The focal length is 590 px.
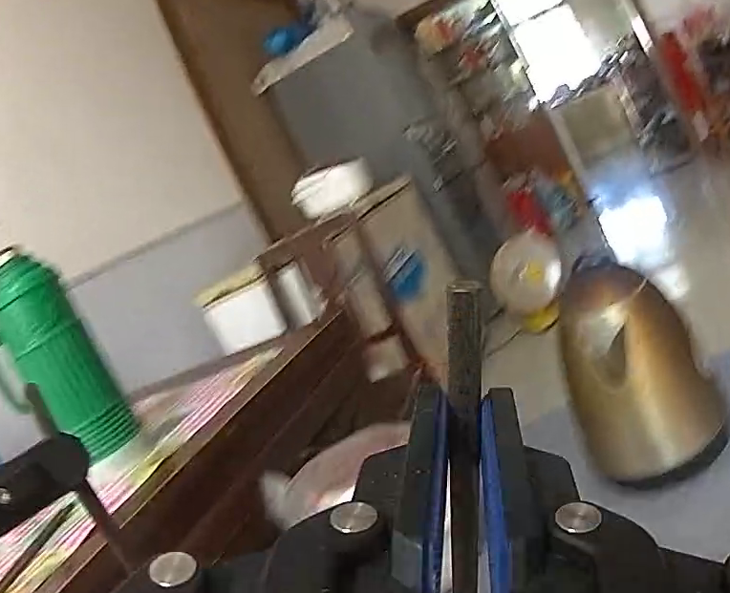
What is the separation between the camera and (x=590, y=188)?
4460 millimetres

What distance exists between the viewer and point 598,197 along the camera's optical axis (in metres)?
4.330

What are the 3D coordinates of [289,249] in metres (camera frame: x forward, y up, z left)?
(1.785, 0.140, 0.230)

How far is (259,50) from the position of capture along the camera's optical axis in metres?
3.166

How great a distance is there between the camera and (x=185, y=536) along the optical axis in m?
0.623

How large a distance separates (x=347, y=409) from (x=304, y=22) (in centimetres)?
271.5

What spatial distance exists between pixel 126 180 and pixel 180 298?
1.606ft

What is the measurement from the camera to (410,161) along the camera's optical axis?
2.933 m

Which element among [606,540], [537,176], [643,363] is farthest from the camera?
[537,176]

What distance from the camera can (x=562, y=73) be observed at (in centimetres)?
430.1

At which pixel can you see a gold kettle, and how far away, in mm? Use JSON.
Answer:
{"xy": [640, 377], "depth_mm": 490}

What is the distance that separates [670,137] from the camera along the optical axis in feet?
13.810

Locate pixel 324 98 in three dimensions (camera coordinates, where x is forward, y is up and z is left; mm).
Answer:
(2975, 1032, 233)

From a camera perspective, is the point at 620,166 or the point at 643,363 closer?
the point at 643,363

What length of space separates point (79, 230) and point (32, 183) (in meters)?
0.231

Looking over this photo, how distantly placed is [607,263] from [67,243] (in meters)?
1.731

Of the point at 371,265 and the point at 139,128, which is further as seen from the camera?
the point at 139,128

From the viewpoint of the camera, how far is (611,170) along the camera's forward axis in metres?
4.466
